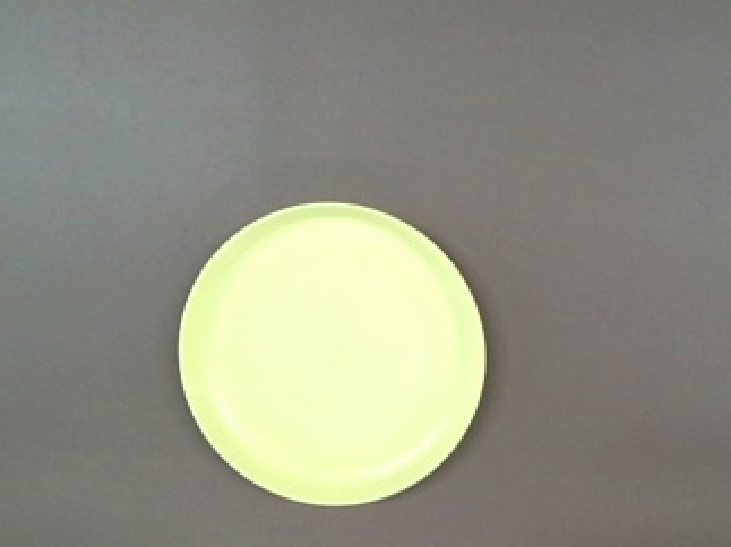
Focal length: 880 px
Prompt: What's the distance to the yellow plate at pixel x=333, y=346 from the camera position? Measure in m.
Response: 0.541 m

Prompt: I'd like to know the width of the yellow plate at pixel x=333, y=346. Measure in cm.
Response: 18.5 cm

